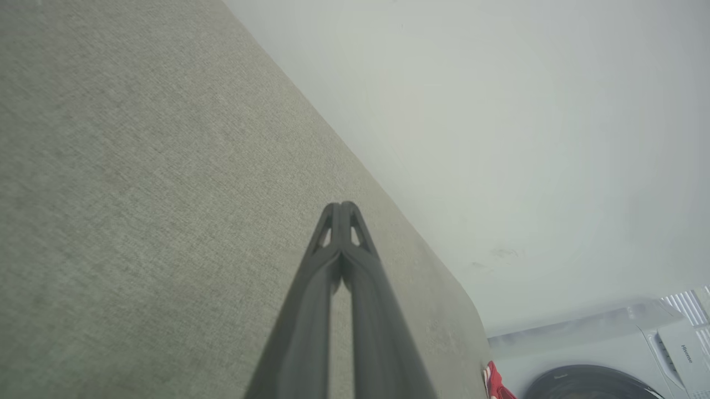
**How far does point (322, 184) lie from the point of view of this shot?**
About 32.5 centimeters.

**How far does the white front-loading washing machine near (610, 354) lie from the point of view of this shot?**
About 101.7 centimeters.

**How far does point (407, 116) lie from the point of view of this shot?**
About 62.9 centimeters.

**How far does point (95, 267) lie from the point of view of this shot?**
About 12.8 centimeters.

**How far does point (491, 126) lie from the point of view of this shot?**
About 63.1 centimeters.

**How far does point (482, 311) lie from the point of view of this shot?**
About 108.2 centimeters.

